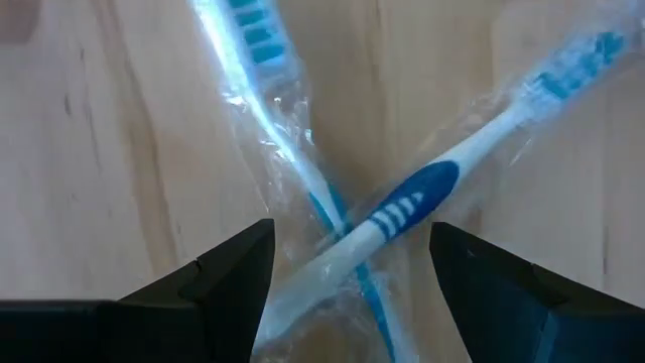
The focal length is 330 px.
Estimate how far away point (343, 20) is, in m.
0.113
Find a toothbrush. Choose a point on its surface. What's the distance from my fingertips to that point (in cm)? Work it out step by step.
Where the fingertips would meet: pixel (355, 241), depth ≈ 11.0 cm
Toothbrush: pixel (576, 65), depth ≈ 11.6 cm
Ahead = object depth - fingertip depth = 11.6 - 11.0 = 0.6 cm
Right of the fingertips ≈ 8.0 cm
Down from the fingertips ≈ -6.2 cm
Total distance = √(ahead² + right² + down²) = √(0.6² + 8.0² + (-6.2)²) = 10.1 cm
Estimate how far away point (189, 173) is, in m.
0.115
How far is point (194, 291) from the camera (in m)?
0.062
